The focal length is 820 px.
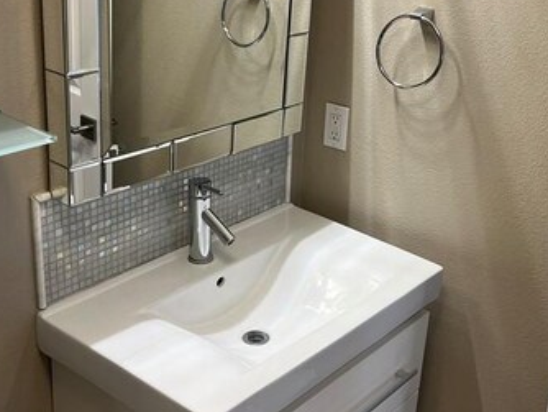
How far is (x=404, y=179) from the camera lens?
1.90 metres

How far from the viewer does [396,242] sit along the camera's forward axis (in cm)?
198

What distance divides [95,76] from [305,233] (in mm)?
717

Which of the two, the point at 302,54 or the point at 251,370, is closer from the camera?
the point at 251,370

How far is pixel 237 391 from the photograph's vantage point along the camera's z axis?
141 centimetres

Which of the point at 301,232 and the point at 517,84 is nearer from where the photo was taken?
the point at 517,84

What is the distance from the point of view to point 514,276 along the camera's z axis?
70.3 inches

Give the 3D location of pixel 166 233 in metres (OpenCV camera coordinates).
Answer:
(-0.24, 0.06, 1.82)

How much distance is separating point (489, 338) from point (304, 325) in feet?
1.40

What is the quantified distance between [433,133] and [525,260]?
33 centimetres

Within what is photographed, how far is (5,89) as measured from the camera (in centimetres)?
141

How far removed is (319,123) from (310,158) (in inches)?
4.2

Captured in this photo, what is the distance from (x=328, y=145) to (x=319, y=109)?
0.30 feet

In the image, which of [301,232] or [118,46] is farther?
[301,232]

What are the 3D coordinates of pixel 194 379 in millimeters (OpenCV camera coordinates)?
(-137, 299, 1442)

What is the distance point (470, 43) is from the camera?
5.54 ft

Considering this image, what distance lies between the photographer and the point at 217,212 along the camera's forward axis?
194 centimetres

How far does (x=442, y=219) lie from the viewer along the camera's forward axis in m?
1.86

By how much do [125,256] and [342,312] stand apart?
1.53ft

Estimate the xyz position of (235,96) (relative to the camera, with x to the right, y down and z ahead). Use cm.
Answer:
(-8, -24, 181)

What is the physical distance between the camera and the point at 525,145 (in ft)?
5.50
